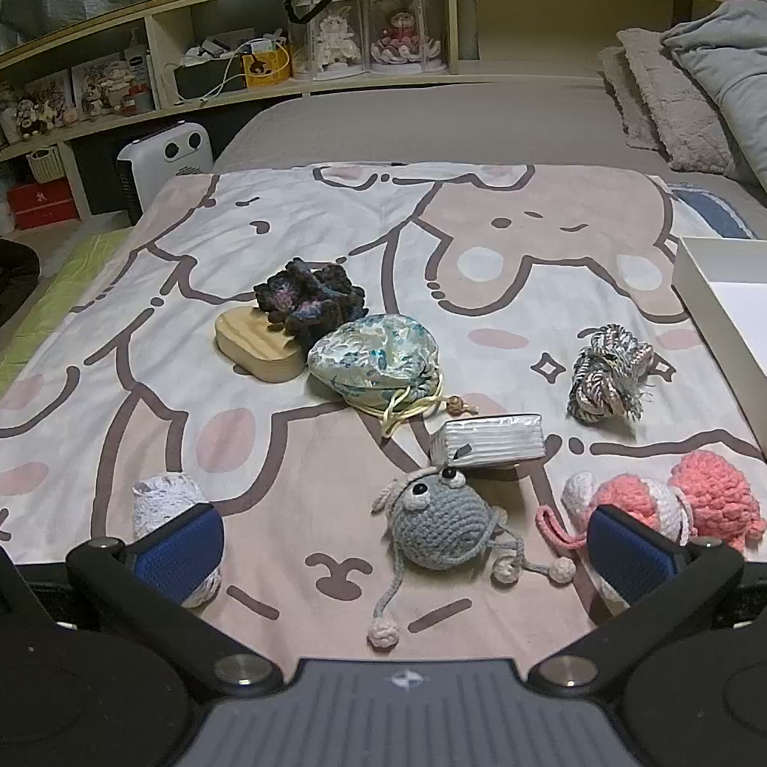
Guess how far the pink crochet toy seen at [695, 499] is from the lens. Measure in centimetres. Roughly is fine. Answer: approximately 27 centimetres
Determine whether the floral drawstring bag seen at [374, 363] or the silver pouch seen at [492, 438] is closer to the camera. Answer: the silver pouch
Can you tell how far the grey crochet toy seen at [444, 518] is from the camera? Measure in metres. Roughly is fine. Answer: approximately 0.27 metres
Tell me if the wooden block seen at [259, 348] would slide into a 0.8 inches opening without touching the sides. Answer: no
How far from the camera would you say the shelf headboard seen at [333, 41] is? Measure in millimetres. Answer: approximately 1122 millimetres
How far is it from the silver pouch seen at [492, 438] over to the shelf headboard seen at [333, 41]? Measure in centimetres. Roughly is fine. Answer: approximately 120 centimetres
